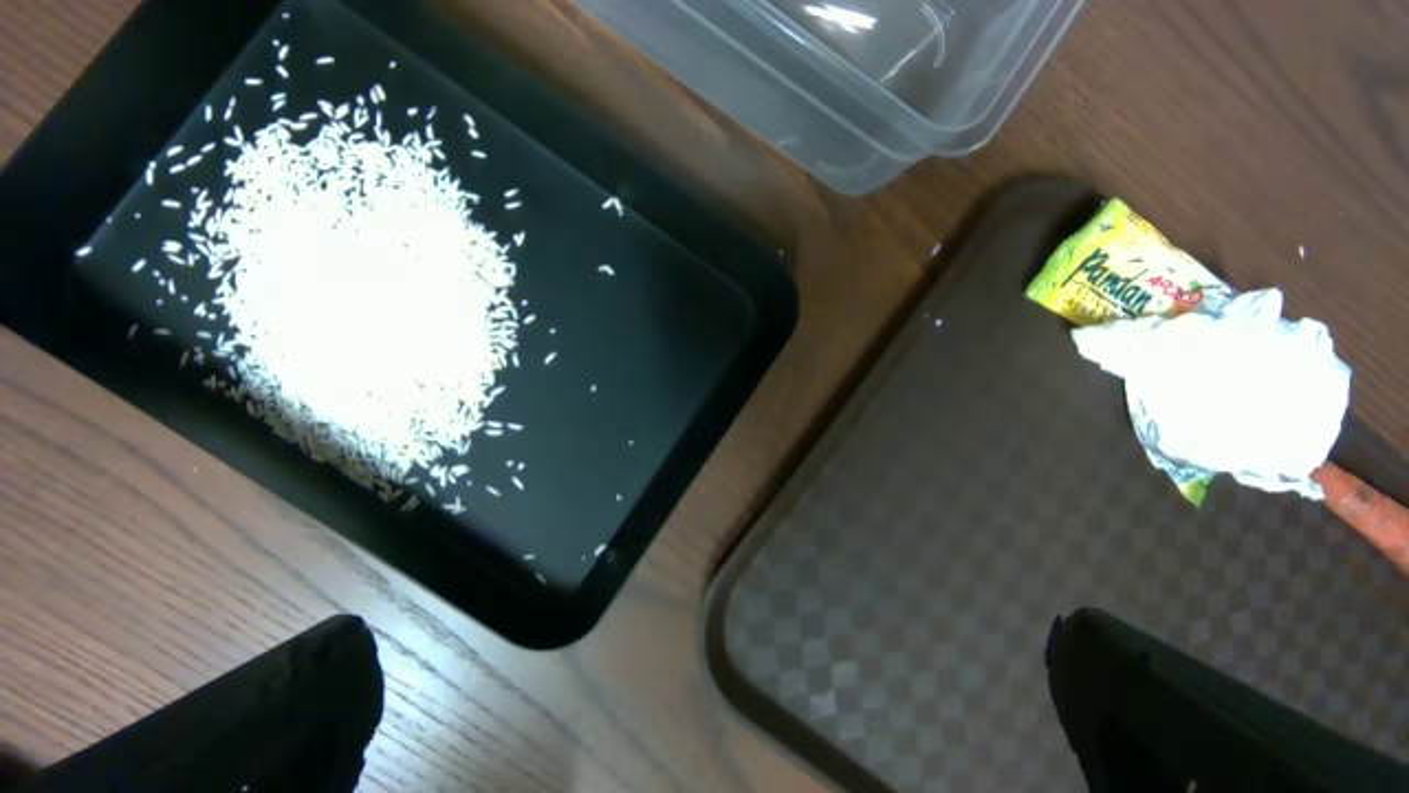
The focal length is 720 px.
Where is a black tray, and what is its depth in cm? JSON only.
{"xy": [668, 331], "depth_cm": 32.5}
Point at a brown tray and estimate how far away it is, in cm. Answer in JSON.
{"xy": [976, 514], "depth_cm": 34.0}
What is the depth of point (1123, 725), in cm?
7.9
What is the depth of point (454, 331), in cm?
31.1
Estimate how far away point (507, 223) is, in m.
0.32
